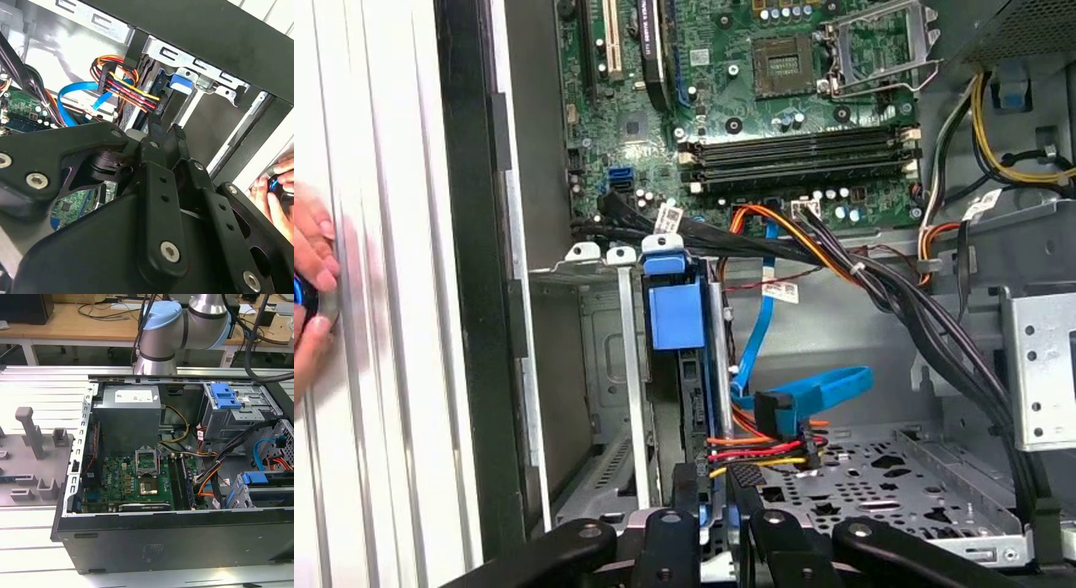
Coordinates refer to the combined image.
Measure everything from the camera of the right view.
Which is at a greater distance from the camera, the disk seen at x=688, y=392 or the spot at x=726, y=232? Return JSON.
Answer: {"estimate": "spot at x=726, y=232"}
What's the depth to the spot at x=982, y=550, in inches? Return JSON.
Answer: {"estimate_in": 7}
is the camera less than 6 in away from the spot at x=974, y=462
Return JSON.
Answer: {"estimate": false}
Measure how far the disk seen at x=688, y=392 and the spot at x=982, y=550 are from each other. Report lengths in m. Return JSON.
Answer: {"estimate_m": 0.13}
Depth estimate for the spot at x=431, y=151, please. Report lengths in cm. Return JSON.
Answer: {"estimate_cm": 38}
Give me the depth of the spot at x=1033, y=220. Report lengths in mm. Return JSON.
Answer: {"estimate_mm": 220}
